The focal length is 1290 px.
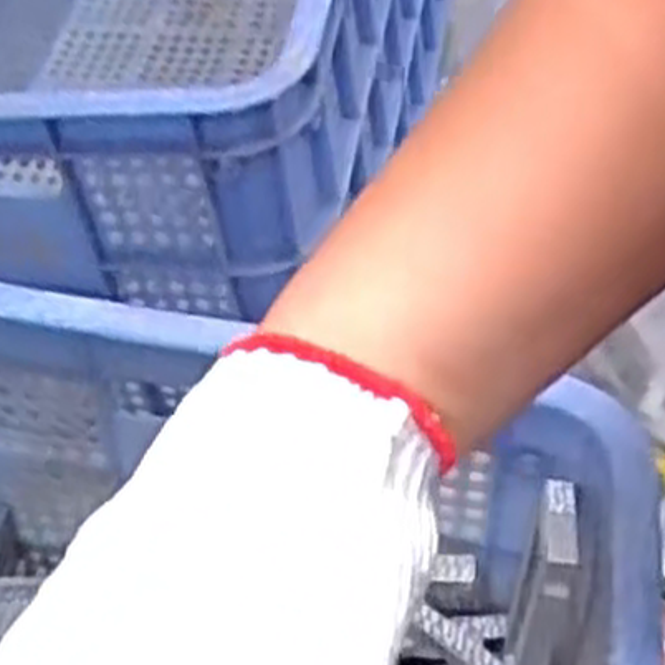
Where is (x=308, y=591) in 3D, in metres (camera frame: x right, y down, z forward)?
(-0.005, 0.048, 0.245)

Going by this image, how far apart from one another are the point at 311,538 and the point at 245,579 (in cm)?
1.5

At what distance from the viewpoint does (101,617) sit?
0.247 metres

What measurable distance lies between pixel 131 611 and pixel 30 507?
412mm

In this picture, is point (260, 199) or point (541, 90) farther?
point (260, 199)

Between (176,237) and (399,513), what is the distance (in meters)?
0.413

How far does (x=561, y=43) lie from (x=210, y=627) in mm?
147

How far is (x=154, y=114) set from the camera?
56.7cm

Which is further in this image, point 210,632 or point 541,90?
point 541,90

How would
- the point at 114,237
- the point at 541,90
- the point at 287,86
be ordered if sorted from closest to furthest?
1. the point at 541,90
2. the point at 287,86
3. the point at 114,237

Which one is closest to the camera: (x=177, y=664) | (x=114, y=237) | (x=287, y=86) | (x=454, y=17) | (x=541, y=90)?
(x=177, y=664)

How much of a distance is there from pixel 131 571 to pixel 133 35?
817mm

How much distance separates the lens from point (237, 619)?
0.796ft

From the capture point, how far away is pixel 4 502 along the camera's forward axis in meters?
0.642

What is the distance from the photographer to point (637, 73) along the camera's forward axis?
0.282m

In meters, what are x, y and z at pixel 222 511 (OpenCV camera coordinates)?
(-0.021, 0.035, 0.253)

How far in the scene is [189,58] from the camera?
1.017 m

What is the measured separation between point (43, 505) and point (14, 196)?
0.153 m

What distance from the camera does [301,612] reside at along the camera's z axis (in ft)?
0.797

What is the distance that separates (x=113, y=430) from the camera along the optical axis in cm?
57.2

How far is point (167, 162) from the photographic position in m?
0.604

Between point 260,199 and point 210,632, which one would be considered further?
point 260,199

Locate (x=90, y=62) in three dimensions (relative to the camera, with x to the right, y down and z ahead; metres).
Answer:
(-0.186, -0.208, 0.975)
